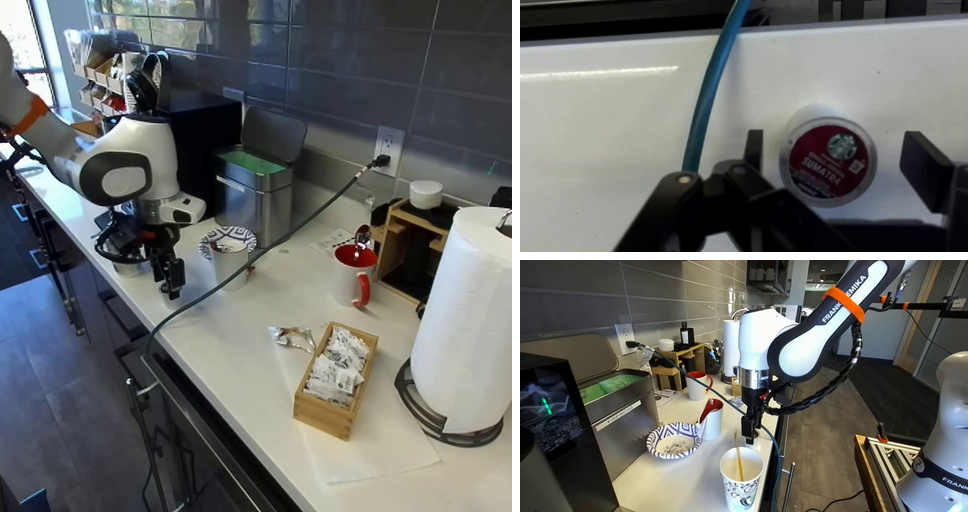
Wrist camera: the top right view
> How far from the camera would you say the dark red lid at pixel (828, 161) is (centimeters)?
16.4
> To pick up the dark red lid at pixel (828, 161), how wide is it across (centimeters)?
4.9
